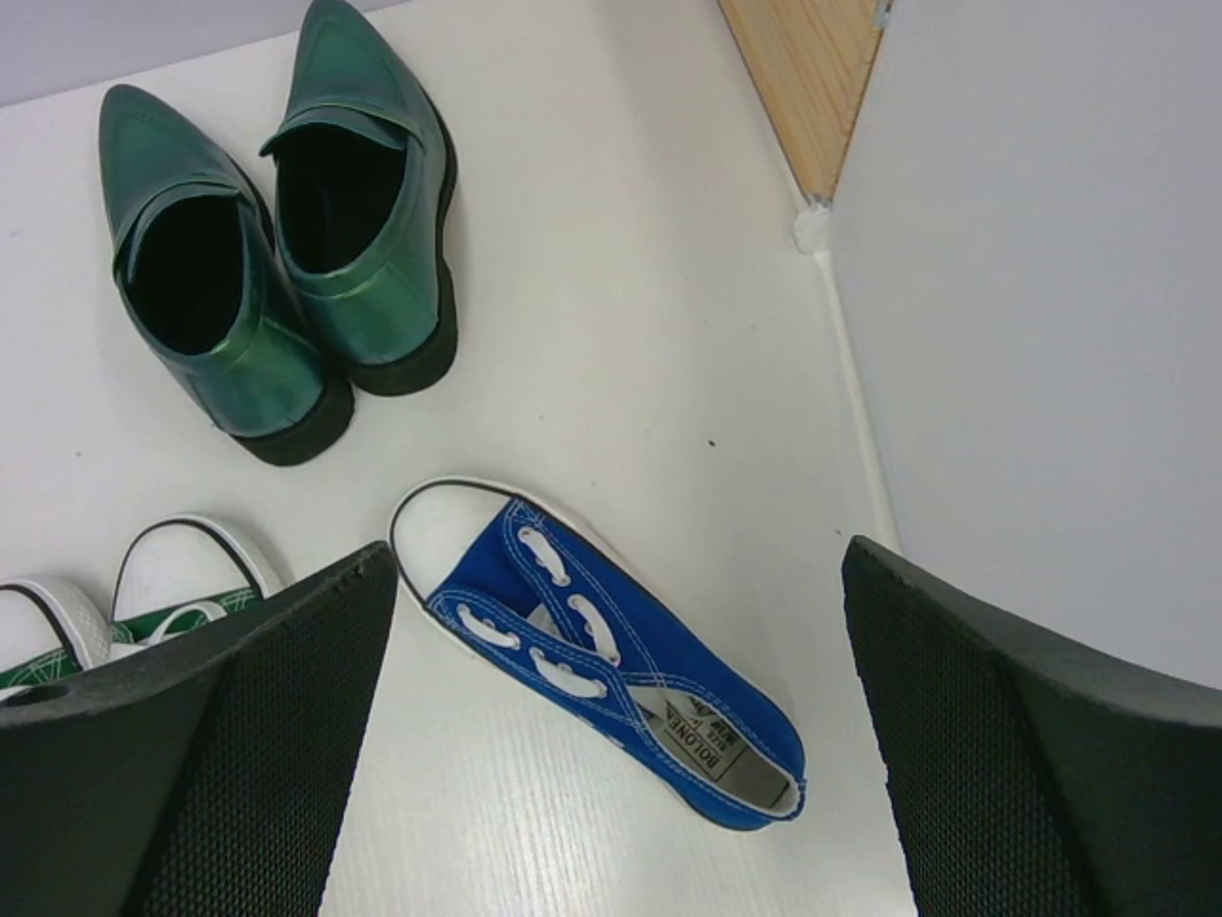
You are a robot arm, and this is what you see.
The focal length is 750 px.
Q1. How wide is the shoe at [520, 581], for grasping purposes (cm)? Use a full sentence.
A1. Width-wise, the shoe at [520, 581] comes in at 7.0 cm.

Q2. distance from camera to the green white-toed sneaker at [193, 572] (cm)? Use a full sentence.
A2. The green white-toed sneaker at [193, 572] has a depth from the camera of 39.2 cm.

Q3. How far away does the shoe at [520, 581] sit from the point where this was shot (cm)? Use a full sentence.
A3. Looking through the camera, the shoe at [520, 581] is about 38.1 cm away.

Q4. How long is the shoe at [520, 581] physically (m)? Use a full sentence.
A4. Judging from the image, the shoe at [520, 581] is about 0.241 m long.

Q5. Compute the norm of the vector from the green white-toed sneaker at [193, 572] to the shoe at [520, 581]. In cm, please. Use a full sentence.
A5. distance from the green white-toed sneaker at [193, 572] to the shoe at [520, 581] is roughly 17.5 cm

